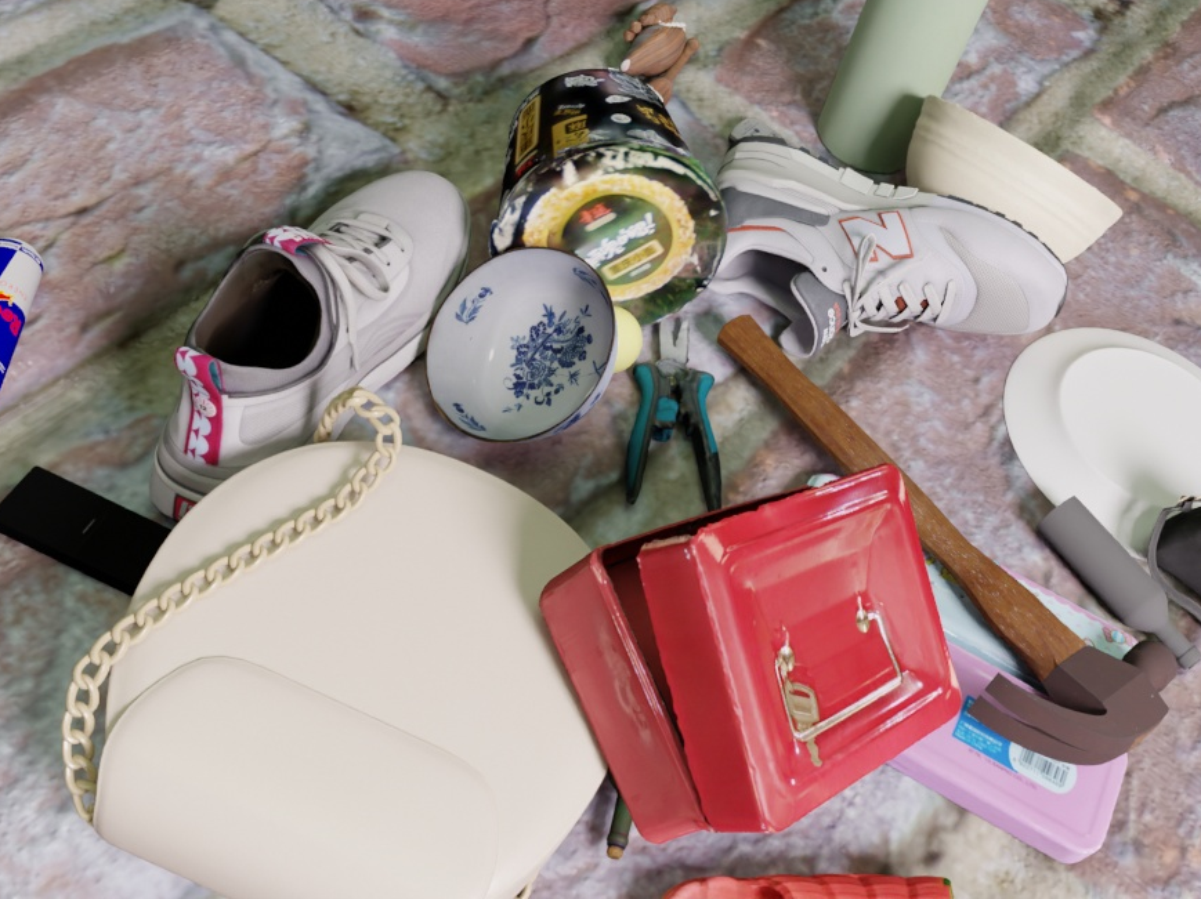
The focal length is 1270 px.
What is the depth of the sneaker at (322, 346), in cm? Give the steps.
Opposite edges: (156, 448), (468, 222)
Physical size parallel to the image plane ~ 20.1 cm
Size in the image = sqrt((468 - 156)**2 + (448 - 222)**2) = 385 px
Distance = focal length * physical size / size in the image = 1270 * 20.1 / 385 = 66.3 cm
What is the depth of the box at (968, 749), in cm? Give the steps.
Opposite edges: (1047, 589), (1002, 830)
Physical size parallel to the image plane ~ 13.1 cm
Size in the image = sqrt((1047 - 1002)**2 + (830 - 589)**2) = 245 px
Distance = focal length * physical size / size in the image = 1270 * 13.1 / 245 = 67.9 cm
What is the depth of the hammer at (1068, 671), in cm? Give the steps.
Opposite edges: (721, 345), (1162, 695)
Physical size parallel to the image plane ~ 31.0 cm
Size in the image = sqrt((1162 - 721)**2 + (695 - 345)**2) = 563 px
Distance = focal length * physical size / size in the image = 1270 * 31.0 / 563 = 69.9 cm
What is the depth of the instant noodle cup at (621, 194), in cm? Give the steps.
Opposite edges: (639, 78), (640, 323)
Physical size parallel to the image plane ~ 14.7 cm
Size in the image = sqrt((640 - 639)**2 + (323 - 78)**2) = 245 px
Distance = focal length * physical size / size in the image = 1270 * 14.7 / 245 = 76.2 cm
